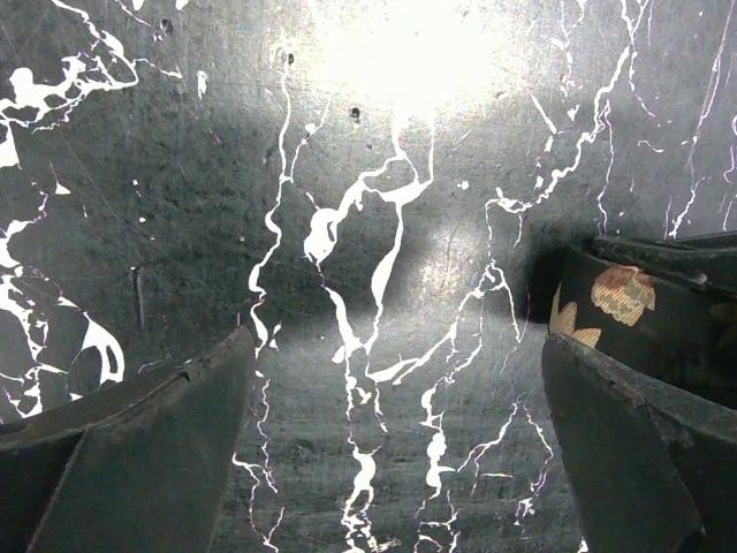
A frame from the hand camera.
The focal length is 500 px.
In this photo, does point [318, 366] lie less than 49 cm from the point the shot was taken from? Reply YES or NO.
YES
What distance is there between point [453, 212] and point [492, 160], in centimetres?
2.5 cm
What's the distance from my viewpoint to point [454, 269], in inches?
7.9 in
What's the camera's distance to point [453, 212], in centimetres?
19.3 cm
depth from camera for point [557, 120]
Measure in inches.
7.5 in
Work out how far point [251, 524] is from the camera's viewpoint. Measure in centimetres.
21.8 cm
